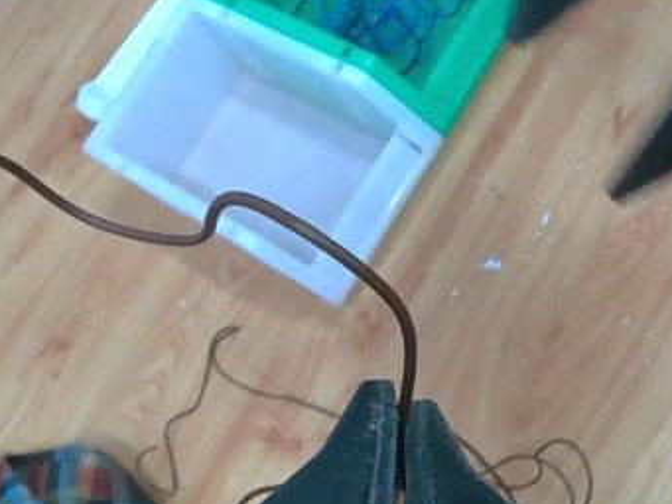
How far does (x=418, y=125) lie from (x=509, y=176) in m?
0.07

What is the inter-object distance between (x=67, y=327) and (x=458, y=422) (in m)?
0.28

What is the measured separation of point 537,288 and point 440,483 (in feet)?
1.35

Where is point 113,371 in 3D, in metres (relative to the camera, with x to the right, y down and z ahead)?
(-0.147, 0.080, 0.576)

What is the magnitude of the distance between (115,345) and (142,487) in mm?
98

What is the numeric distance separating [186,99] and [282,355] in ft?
0.60

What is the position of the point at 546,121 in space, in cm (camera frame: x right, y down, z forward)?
(13.1, -8.1, 52.5)

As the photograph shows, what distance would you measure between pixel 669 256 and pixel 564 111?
0.11 metres

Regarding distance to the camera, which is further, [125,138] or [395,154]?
[125,138]

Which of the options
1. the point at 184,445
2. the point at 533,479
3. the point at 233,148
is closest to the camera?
the point at 533,479

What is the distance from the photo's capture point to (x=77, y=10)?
684mm

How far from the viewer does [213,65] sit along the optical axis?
1.917 ft

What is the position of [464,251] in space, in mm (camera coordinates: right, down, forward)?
(79, 0, 518)

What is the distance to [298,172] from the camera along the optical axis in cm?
57.1

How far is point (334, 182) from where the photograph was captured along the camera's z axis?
561mm

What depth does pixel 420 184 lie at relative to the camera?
54.1cm

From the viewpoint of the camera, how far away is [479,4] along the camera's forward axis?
51.3 centimetres

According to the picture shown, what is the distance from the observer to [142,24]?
2.059 feet

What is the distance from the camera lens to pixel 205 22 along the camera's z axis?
55.4 centimetres

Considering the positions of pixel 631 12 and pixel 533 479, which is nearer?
pixel 533 479

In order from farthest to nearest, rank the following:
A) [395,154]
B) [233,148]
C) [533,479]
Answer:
[233,148] > [395,154] > [533,479]

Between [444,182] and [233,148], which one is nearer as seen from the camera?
[444,182]

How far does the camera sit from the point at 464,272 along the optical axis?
1.686 feet
